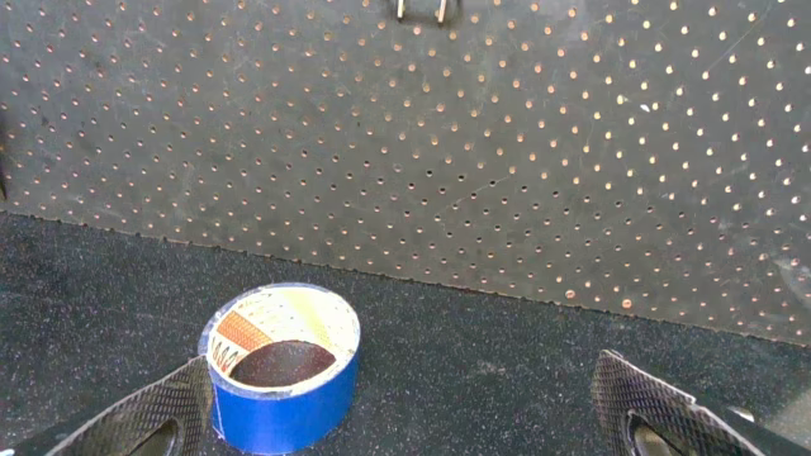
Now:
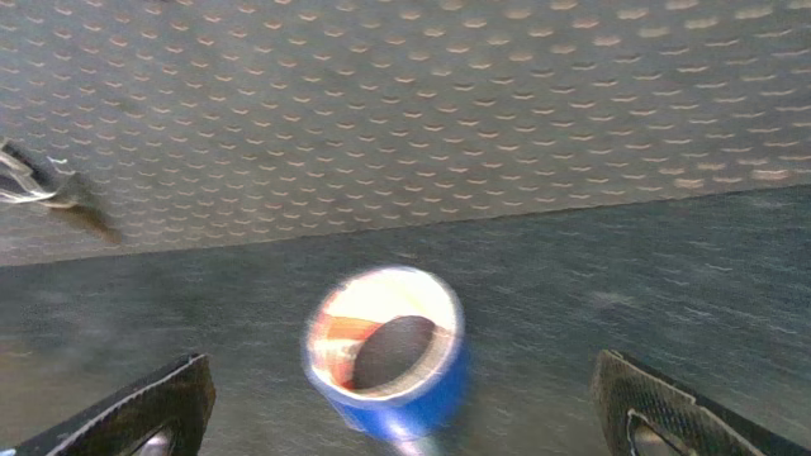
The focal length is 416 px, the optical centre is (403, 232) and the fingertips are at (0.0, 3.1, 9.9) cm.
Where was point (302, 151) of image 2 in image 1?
[253, 163]
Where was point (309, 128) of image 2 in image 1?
[269, 145]
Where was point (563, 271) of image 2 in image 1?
[455, 336]
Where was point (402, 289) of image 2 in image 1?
[310, 306]
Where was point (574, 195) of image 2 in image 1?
[477, 278]
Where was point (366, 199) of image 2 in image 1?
[296, 228]
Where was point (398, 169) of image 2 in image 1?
[336, 208]
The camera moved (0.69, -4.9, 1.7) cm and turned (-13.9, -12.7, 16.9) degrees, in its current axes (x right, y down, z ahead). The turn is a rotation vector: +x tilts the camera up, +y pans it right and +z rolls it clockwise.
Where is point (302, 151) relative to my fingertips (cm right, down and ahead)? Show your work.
In image 1: (253, 163)
Lens distortion: small
Corrected for the turn = (253, 163) rotated by (13.9, 12.7, -16.9) degrees = (316, 96)
Shift in y = 96 − 151 = -55 px
Pixels from centre = 96 − 232 = -136 px
Depth = (focal length × move down − pixels from centre × move ahead) / shift = (416 × (-4.9) − (-136) × 1.7) / (-55) = (-2038.4 − (-231.2)) / (-55) = -1807.2 / (-55) = 32.9 cm
Right of the camera = (x − centre x) × depth / focal length = (302 − 403) × 32.9 / 416 = -8.0 cm
Down from the camera = (y − centre y) × depth / focal length = (151 − 232) × 32.9 / 416 = -6.4 cm
From the fingertips = (right, down, depth) − fingertips = (-8.0, -6.4, 32.9) − (0.0, 3.1, 9.9) = (-8.0, -9.5, 23.0) cm
Between the fingers? no
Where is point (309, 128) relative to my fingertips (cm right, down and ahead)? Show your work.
In image 1: (269, 145)
Lens distortion: small
Corrected for the turn = (269, 145) rotated by (13.9, 12.7, -16.9) degrees = (324, 72)
Shift in y = 72 − 128 = -56 px
Pixels from centre = 72 − 232 = -160 px
Depth = (focal length × move down − pixels from centre × move ahead) / shift = (416 × (-4.9) − (-160) × 1.7) / (-56) = (-2038.4 − (-272)) / (-56) = -1766.4 / (-56) = 31.5 cm
Right of the camera = (x − centre x) × depth / focal length = (309 − 403) × 31.5 / 416 = -7.1 cm
Down from the camera = (y − centre y) × depth / focal length = (128 − 232) × 31.5 / 416 = -7.9 cm
From the fingertips = (right, down, depth) − fingertips = (-7.1, -7.9, 31.5) − (0.0, 3.1, 9.9) = (-7.1, -11.0, 21.6) cm
Between the fingers? no
